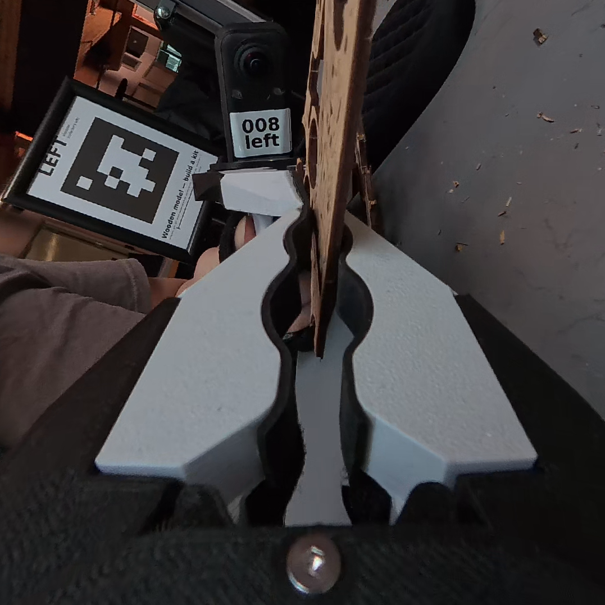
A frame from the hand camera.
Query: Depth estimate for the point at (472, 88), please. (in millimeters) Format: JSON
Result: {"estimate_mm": 209}
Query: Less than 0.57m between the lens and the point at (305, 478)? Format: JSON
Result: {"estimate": true}
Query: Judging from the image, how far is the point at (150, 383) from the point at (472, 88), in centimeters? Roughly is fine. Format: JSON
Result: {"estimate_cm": 21}
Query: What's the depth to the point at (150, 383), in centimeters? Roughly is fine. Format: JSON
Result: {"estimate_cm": 8}
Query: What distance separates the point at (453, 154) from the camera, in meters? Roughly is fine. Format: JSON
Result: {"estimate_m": 0.21}
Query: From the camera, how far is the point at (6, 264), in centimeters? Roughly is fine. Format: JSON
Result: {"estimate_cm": 37}
